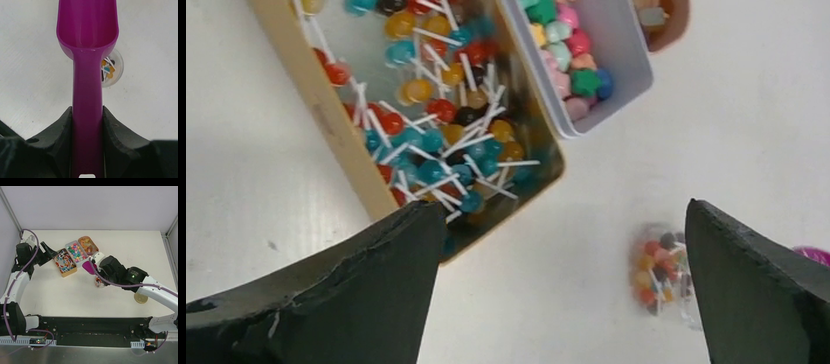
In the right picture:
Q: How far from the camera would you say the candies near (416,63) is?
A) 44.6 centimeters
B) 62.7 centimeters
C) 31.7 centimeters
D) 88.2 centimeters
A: C
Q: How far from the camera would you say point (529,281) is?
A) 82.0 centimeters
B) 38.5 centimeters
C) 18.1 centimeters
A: B
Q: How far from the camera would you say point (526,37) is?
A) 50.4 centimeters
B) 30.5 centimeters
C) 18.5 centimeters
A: B
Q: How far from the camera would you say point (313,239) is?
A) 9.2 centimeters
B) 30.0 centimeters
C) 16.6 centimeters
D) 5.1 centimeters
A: B
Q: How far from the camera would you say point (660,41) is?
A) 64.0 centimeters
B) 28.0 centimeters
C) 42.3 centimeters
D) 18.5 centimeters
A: C
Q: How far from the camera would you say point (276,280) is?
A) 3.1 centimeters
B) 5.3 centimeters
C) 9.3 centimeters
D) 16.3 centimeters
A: C
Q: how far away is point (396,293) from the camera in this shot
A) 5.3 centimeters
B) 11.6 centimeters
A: B
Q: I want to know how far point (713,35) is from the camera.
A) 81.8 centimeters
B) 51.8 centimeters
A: B
